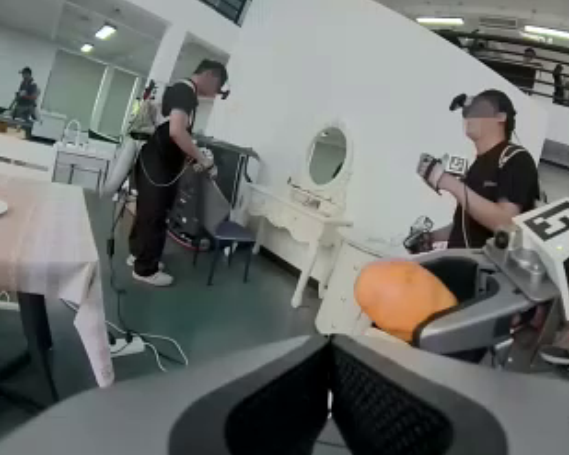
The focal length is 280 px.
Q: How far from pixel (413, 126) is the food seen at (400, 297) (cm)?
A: 236.3 centimeters
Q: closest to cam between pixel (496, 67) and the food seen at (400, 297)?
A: the food seen at (400, 297)
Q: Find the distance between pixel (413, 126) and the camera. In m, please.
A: 2.114 meters
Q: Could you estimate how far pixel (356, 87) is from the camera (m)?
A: 2.434 meters
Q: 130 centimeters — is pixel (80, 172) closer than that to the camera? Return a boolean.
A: false
